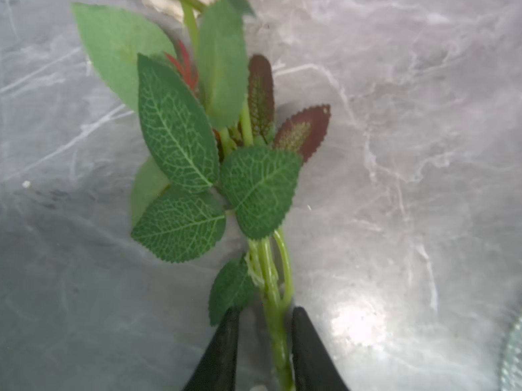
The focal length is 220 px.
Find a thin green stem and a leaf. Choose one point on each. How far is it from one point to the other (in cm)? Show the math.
Thin green stem: pixel (290, 295), depth ≈ 9.5 cm
Leaf: pixel (117, 32), depth ≈ 9.4 cm
Difference in the image plane ≈ 12.8 cm
Depth difference = 9.5 - 9.4 = 0.1 cm
Distance = sqrt(difference in the image plane^2 + depth difference^2) = sqrt(12.8^2 + 0.1^2) = 12.8 cm
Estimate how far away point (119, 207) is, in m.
0.100
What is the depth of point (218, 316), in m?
0.095
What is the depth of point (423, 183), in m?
0.103
